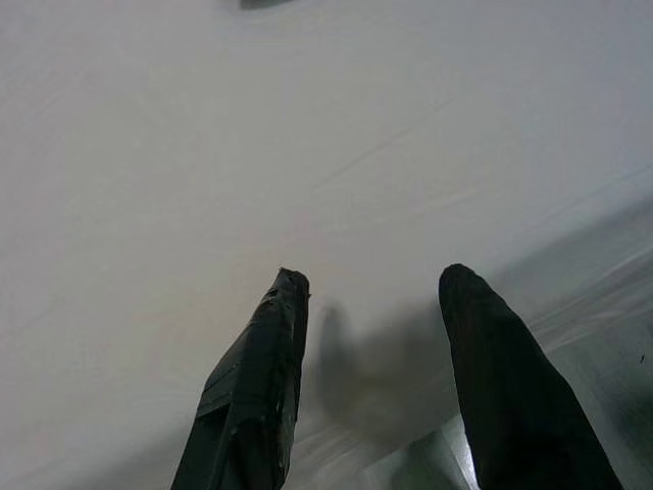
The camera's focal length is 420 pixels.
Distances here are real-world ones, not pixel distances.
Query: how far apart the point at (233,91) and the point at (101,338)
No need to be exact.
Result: 5 inches
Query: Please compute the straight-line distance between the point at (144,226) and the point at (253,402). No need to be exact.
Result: 6 inches
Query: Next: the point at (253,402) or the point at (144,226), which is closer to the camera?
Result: the point at (253,402)
